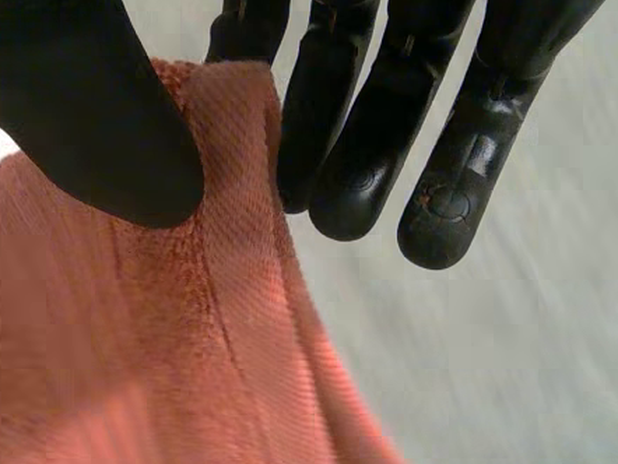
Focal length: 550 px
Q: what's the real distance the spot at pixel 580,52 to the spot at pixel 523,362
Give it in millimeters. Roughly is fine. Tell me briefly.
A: 304 mm
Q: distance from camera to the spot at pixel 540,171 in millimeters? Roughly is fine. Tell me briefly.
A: Looks like 556 mm.
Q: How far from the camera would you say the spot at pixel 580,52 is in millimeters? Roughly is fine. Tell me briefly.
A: The depth is 548 mm.
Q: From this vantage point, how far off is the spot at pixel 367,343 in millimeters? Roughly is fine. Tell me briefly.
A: Approximately 594 mm.
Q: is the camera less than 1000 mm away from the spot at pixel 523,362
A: yes
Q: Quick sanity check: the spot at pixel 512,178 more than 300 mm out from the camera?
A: yes
